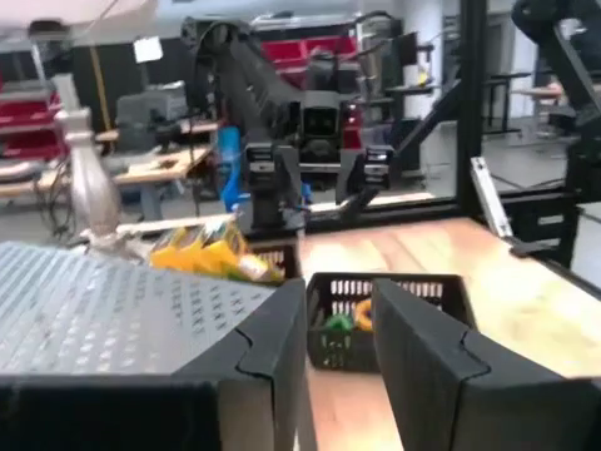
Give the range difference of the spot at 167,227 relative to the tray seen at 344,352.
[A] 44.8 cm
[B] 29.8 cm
A
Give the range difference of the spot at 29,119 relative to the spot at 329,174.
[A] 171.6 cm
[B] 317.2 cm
B
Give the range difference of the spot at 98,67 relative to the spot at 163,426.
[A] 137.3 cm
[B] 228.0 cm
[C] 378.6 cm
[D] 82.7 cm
C
